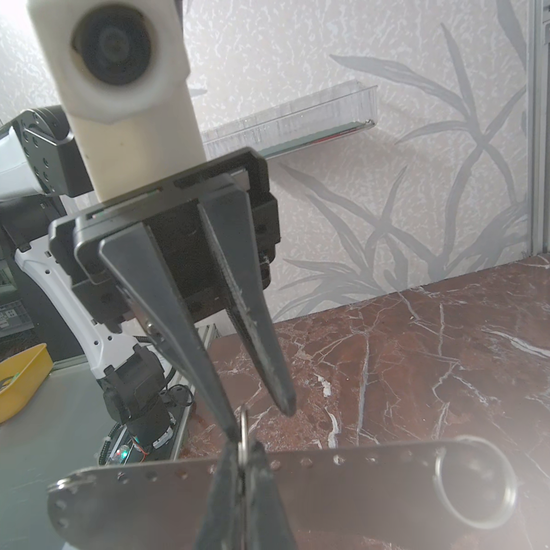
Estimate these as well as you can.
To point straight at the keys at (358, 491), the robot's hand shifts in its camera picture down.
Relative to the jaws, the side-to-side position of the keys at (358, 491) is 4.0 cm to the right.
